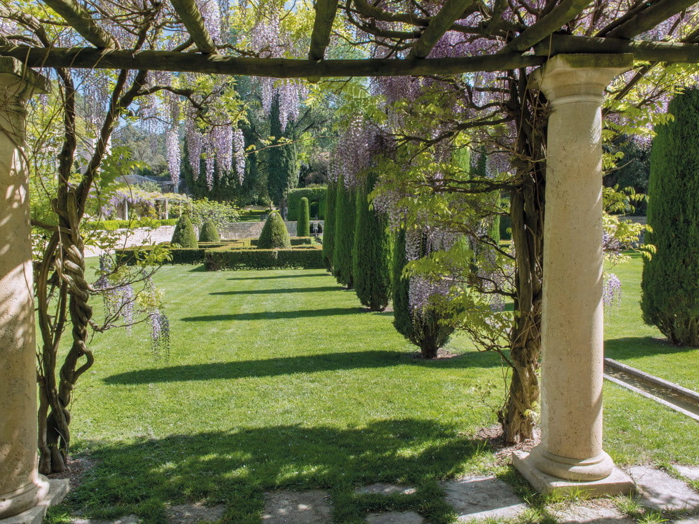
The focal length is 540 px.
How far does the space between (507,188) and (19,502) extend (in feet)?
11.1

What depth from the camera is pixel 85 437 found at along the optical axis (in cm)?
440

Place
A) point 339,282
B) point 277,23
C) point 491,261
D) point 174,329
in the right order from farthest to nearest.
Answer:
point 339,282 → point 174,329 → point 277,23 → point 491,261

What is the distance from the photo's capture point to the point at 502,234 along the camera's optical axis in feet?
94.6

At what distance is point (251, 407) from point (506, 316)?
2637 mm

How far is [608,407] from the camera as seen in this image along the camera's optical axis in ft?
16.3

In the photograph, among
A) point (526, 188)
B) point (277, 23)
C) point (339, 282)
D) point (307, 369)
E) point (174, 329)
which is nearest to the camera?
point (526, 188)

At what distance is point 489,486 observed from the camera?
3320 millimetres

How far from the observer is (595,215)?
297 cm

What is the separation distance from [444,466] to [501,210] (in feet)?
6.53

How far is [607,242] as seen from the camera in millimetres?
5027

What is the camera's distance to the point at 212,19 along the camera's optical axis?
521 cm

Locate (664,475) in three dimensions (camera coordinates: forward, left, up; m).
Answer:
(3.42, -1.98, -1.35)

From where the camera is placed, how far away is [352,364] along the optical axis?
6906 mm

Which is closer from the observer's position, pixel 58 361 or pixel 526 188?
pixel 526 188

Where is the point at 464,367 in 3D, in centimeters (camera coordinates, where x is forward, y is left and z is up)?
(668, -141, -130)

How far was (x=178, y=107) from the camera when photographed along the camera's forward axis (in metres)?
5.33

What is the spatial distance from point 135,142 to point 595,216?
42530 millimetres

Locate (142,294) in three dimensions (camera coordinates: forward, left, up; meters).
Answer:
(4.45, 1.70, -0.27)

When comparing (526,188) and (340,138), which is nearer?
(526,188)

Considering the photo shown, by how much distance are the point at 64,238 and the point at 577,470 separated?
3333 mm

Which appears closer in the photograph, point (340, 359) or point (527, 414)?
point (527, 414)

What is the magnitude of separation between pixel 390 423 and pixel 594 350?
2135mm
